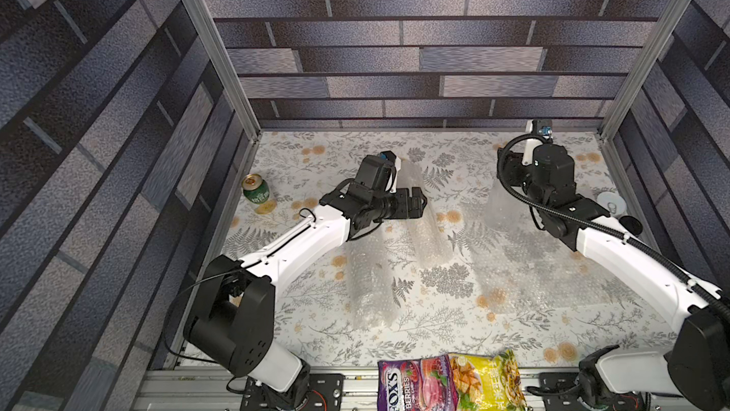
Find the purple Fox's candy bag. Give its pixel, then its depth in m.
(414, 395), 0.729 m
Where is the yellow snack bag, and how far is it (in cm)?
(489, 388), 72.8 cm
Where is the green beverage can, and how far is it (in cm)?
(256, 189), 95.4 cm
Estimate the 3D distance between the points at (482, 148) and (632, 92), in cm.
47.7
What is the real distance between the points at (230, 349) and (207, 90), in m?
0.79
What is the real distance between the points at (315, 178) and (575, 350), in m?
0.81
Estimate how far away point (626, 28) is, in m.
1.00
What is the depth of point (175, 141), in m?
0.86
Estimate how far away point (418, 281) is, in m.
0.91
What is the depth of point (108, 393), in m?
0.68
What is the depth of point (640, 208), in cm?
110.5
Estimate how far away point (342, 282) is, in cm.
90.5
